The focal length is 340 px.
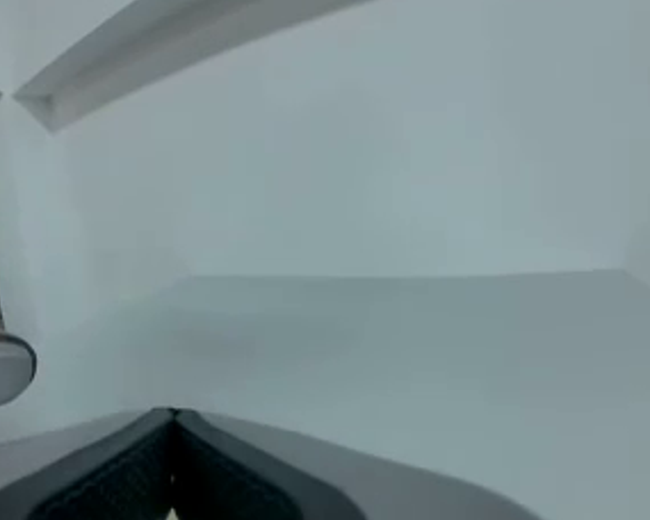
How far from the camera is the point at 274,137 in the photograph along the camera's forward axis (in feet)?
2.64

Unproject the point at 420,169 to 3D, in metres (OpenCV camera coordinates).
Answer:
(0.203, -0.181, 0.737)

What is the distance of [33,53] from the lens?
764 millimetres

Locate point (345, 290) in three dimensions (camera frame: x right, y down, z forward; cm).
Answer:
(4.3, 6.2, 73.4)

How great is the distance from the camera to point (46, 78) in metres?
0.84

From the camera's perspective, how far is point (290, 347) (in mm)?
500

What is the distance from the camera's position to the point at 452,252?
2.483 ft

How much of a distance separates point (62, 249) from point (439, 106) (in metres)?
1.33

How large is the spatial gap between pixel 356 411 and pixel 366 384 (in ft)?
0.16

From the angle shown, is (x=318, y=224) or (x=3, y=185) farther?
(x=3, y=185)

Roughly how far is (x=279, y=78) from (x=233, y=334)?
59.8cm

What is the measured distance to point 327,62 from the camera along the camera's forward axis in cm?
72.8

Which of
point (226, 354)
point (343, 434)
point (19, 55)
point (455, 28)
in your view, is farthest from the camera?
point (19, 55)

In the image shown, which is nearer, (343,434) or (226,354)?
(343,434)

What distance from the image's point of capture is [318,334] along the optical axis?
1.771 feet

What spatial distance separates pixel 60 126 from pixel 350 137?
3.657ft

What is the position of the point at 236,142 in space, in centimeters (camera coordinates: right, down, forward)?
(-21.4, -30.2, 83.3)

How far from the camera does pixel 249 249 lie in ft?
2.93

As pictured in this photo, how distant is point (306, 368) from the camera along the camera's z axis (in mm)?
442

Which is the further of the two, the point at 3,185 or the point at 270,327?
the point at 3,185

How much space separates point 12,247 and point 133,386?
116.7cm

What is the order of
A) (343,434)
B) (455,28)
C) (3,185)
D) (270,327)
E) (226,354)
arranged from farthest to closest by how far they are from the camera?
(3,185) > (455,28) > (270,327) > (226,354) > (343,434)

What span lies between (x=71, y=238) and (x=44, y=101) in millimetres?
597
